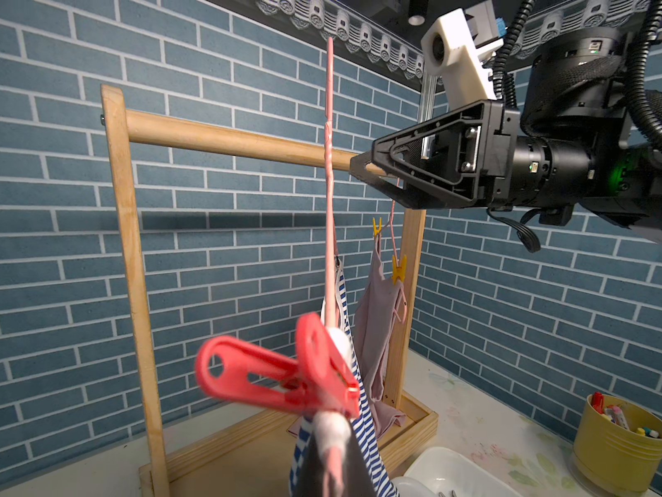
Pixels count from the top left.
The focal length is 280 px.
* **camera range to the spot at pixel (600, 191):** 233 mm
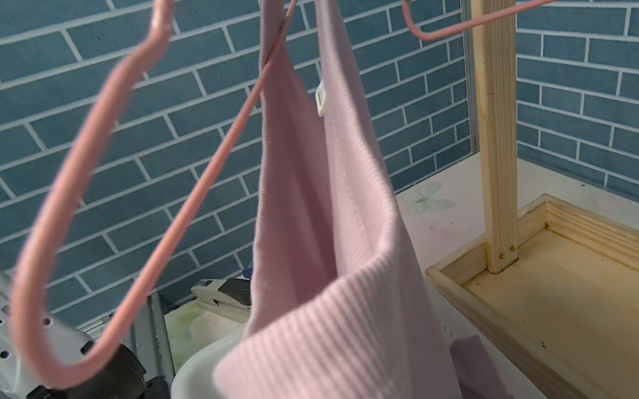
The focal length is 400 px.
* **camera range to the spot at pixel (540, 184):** 682 mm
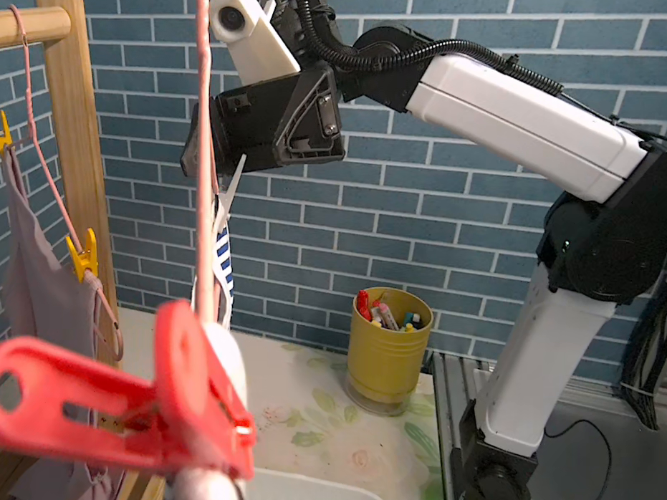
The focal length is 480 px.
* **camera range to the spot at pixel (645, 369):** 913 mm
